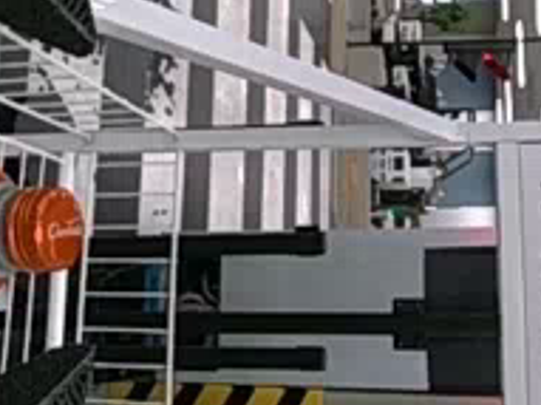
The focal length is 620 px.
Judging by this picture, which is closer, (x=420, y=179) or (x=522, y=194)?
(x=522, y=194)

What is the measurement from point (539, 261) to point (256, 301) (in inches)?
73.16

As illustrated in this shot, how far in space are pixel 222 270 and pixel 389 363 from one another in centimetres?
69.4

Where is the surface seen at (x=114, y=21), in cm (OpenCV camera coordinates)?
(-6.2, -7.4, 25.5)

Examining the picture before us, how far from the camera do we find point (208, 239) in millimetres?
1744

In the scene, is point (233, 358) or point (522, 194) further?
point (233, 358)

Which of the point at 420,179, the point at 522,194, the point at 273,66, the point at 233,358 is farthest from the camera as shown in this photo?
the point at 420,179

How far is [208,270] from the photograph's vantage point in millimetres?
2344

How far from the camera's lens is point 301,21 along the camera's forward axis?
534.8 centimetres

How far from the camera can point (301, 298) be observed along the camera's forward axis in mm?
2163

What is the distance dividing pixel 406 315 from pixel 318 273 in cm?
87.5

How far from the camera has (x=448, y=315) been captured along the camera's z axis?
4.187 feet

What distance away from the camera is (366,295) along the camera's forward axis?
208.8 centimetres

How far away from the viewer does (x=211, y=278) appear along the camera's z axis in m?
2.337

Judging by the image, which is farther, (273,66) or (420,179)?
(420,179)

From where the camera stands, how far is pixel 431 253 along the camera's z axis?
1454 millimetres

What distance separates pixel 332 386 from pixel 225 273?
56.6cm

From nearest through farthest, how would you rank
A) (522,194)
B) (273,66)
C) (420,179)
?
1. (273,66)
2. (522,194)
3. (420,179)

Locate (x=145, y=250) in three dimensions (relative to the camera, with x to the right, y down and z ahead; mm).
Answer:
(-343, 135, 1764)

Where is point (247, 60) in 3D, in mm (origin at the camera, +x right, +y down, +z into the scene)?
(-10, -70, 304)

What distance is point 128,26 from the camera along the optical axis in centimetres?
26.2

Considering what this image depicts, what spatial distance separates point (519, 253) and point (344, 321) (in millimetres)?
959

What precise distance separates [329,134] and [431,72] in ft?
28.135
